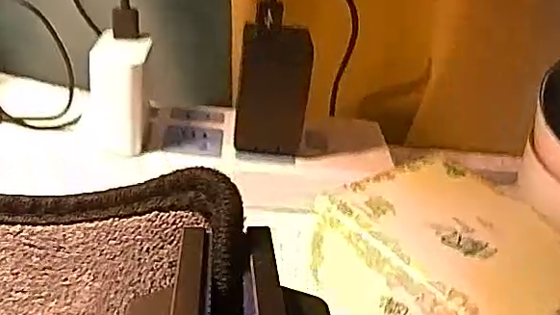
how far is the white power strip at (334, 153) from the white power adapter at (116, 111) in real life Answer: Around 130 millimeters
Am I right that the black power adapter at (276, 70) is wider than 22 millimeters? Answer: Yes
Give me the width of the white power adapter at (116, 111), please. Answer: Around 31 millimeters
